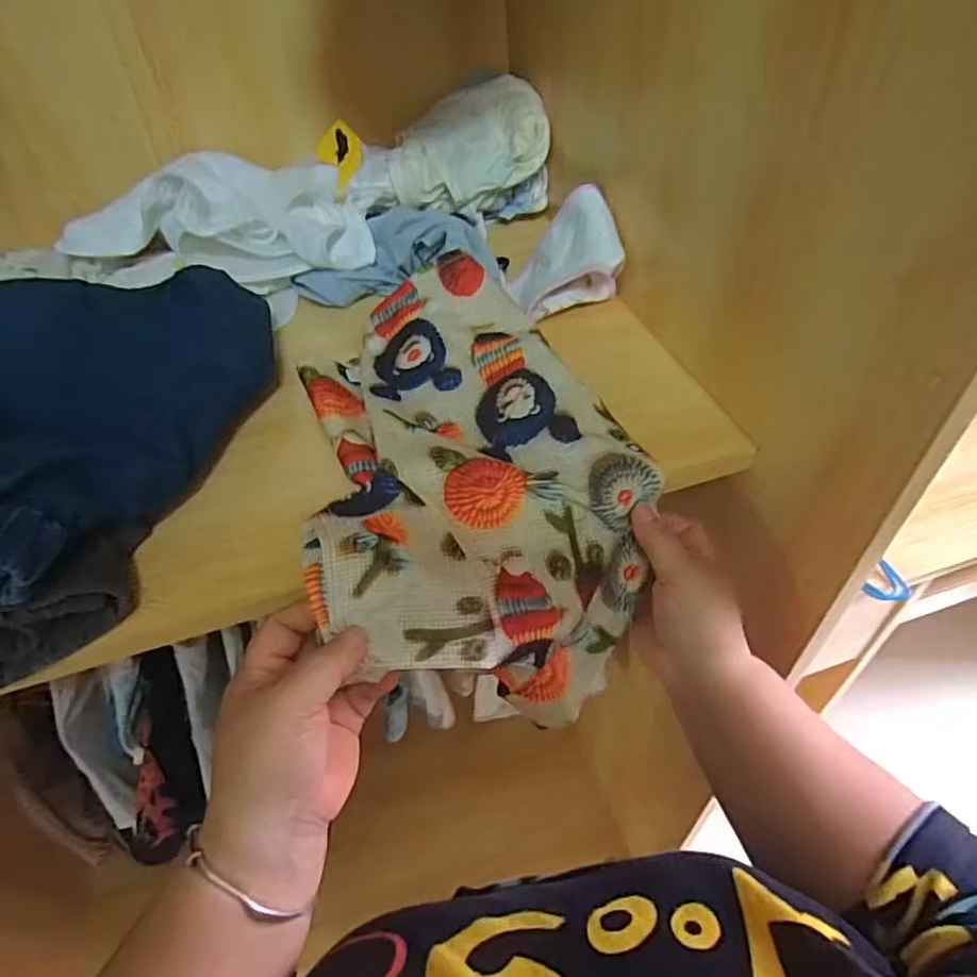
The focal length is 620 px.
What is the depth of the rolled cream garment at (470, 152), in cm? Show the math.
Edges: (398, 202), (541, 99)
Physical size ~ 17.6 cm
Size in pixels = sqrt((541 - 398)**2 + (202 - 99)**2) = 176 px
Distance = focal length * physical size / size in pixels = 620 * 17.6 / 176 = 62.0 cm
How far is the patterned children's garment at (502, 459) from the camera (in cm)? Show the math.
Edges: (490, 253), (490, 721)
Physical size ~ 33.4 cm
Size in pixels = 721 - 253 = 468 px
Distance = focal length * physical size / size in pixels = 620 * 33.4 / 468 = 44.2 cm
